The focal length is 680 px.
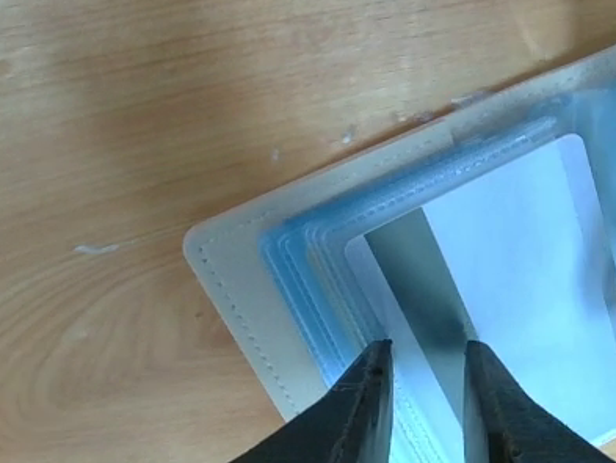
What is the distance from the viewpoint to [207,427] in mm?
160

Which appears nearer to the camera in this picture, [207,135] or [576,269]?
[207,135]

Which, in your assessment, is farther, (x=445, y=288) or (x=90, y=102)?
(x=445, y=288)

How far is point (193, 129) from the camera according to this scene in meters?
0.130

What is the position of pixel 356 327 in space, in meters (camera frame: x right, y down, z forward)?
(0.011, 0.022, 0.154)

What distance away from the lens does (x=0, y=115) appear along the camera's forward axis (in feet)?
0.406

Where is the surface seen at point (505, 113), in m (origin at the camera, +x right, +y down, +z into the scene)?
(0.042, -0.025, 0.140)

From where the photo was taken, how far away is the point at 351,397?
106 millimetres

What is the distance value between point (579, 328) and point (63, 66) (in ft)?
0.415

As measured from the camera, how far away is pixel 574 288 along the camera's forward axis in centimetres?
15.8

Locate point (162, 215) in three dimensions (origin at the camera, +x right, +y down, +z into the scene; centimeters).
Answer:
(-2.7, -0.3, 13.7)

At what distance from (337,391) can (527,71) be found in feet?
0.254

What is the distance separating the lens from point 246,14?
12.4 cm

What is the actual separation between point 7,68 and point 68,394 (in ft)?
0.217

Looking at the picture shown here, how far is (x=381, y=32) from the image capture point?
12.9 cm

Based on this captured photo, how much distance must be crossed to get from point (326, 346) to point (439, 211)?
0.134 ft

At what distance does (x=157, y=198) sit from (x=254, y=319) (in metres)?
0.034

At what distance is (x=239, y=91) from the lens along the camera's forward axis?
129 millimetres

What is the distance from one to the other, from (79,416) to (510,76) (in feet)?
0.379

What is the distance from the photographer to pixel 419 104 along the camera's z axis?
0.136 m
